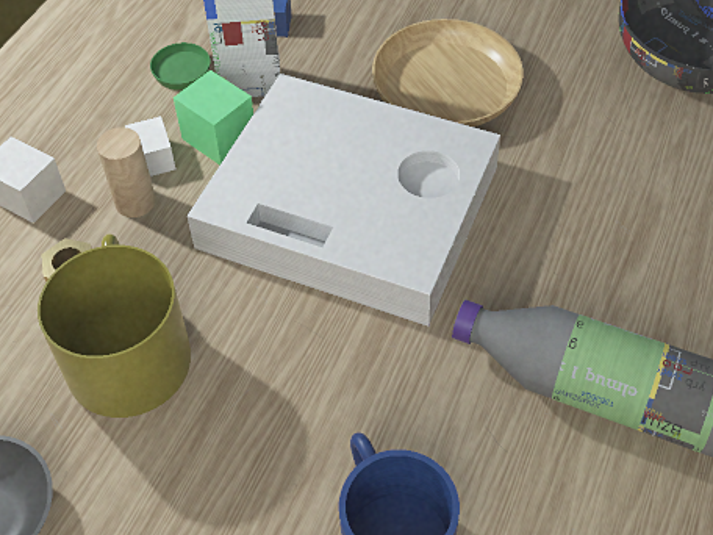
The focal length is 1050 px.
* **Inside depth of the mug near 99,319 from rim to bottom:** 3.0 inches
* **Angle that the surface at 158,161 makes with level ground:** 90°
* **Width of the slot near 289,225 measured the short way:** 0.8 inches
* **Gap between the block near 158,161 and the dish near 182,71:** 2.3 inches
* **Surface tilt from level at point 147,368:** 90°
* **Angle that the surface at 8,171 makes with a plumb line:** 90°
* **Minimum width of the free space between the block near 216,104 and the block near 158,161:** 0.5 inches
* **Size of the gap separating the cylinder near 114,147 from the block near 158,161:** 0.3 inches
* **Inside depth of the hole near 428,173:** 0.6 inches
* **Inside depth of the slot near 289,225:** 0.9 inches
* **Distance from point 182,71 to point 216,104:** 4.5 inches
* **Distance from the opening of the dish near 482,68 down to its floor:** 0.7 inches
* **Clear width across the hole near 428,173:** 2.0 inches
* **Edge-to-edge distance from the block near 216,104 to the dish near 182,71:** 1.5 inches
